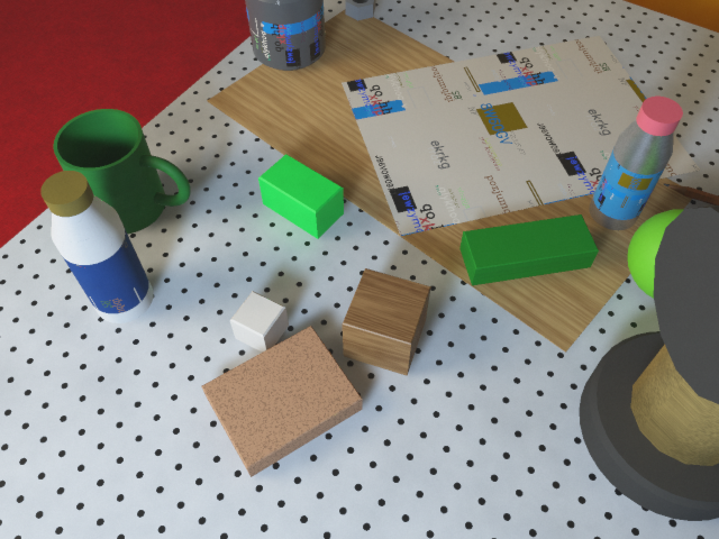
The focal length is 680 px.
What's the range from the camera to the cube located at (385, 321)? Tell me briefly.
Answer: Maybe 49.0 centimeters.
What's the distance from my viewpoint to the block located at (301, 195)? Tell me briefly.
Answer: Looks like 57.6 centimeters.
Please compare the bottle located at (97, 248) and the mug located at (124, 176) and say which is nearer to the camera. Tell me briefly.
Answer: The bottle is closer.
